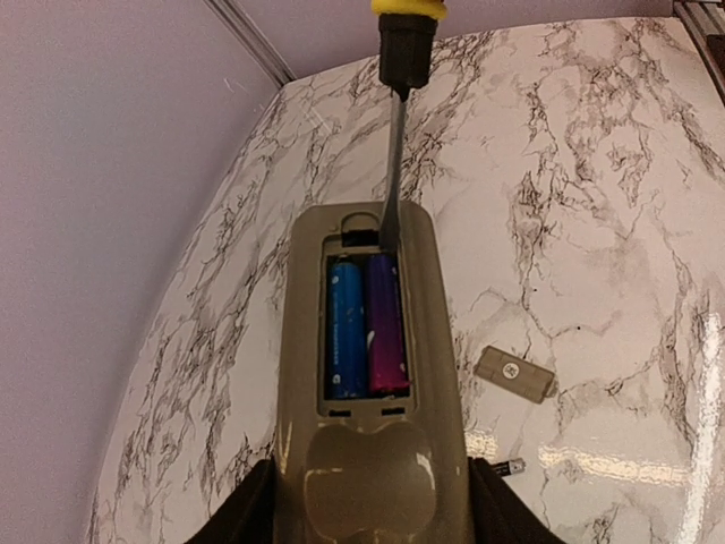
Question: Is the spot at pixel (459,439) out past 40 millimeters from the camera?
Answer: Yes

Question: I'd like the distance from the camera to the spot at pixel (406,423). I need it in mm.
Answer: 86 millimeters, roughly.

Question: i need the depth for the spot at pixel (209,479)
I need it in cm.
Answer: It's 32.9 centimeters away.

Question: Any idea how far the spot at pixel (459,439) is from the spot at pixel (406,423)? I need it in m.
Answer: My estimate is 0.014 meters.

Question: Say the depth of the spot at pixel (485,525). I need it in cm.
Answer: About 7.2 centimeters.

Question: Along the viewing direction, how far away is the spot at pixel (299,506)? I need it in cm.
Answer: 7.7 centimeters from the camera.

